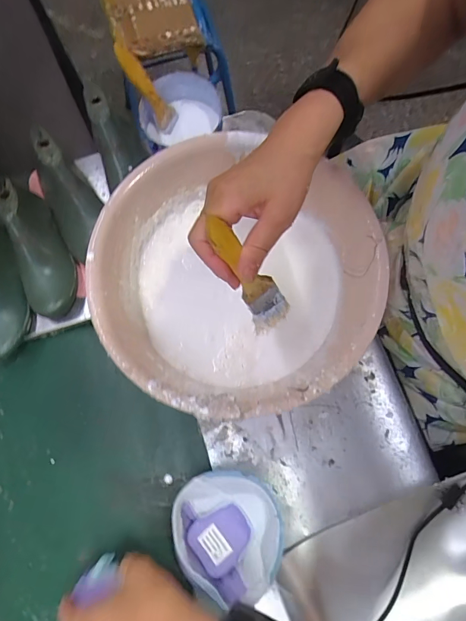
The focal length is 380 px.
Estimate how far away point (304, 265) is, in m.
0.391
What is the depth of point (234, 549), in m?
0.410
